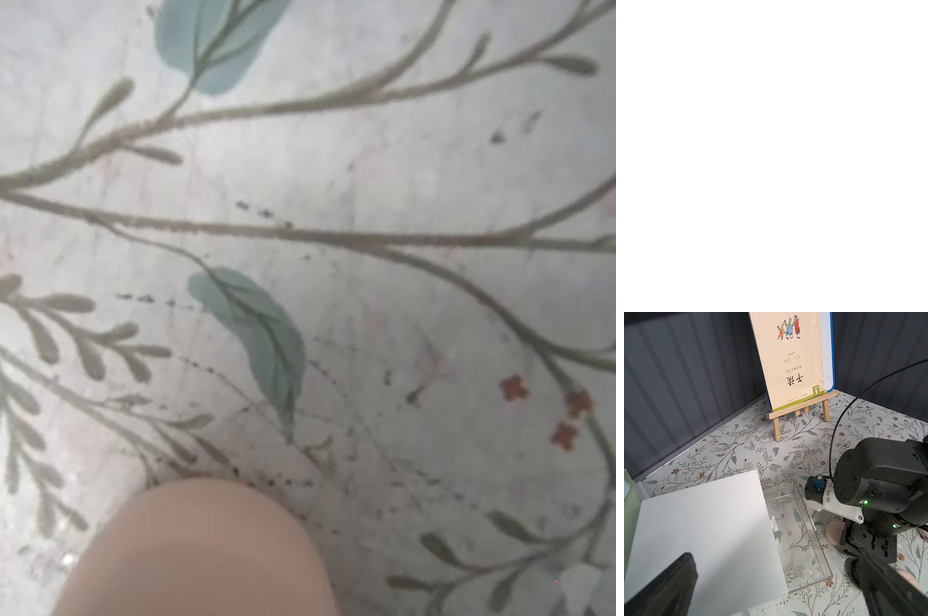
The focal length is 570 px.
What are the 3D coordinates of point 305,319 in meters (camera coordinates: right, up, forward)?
(-0.001, -0.002, 0.087)

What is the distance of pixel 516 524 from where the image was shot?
0.092 metres

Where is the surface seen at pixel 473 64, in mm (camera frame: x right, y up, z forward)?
(22, 31, 84)

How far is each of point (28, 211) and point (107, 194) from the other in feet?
0.041

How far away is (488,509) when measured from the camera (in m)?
0.092

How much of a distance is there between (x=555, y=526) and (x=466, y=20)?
2.82 inches

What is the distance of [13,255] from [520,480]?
8.5cm

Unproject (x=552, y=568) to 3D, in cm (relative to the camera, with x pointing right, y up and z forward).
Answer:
(3.9, -4.0, 9.3)

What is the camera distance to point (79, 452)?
0.088 meters

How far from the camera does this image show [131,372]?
0.284 feet

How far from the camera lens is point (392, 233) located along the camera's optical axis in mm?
86

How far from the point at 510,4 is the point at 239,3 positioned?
0.121 feet

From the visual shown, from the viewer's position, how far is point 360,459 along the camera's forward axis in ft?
0.295

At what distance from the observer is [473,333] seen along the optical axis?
0.089 meters

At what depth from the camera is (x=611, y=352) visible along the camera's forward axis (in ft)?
0.295

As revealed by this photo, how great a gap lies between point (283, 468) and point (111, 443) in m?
0.028

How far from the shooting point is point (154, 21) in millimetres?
81

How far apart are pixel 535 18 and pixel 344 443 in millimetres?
62
